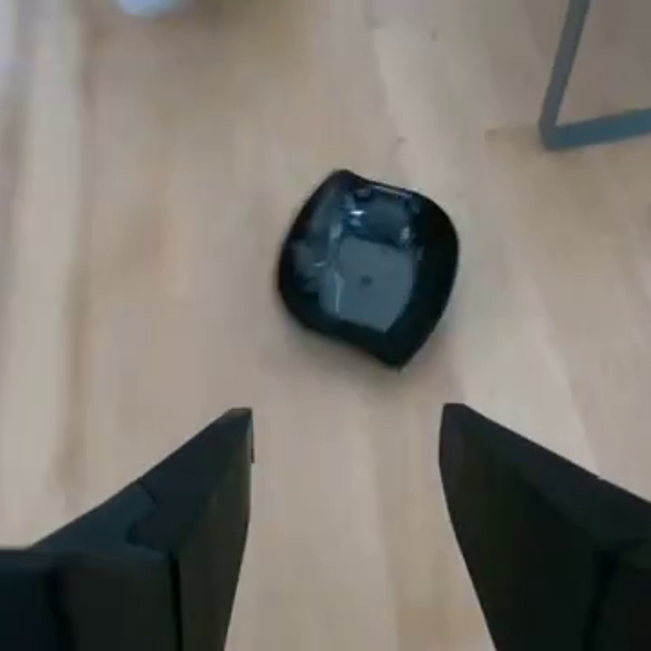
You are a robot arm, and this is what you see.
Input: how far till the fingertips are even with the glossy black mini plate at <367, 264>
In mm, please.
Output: Approximately 182 millimeters
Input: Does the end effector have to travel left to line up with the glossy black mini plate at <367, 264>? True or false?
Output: False
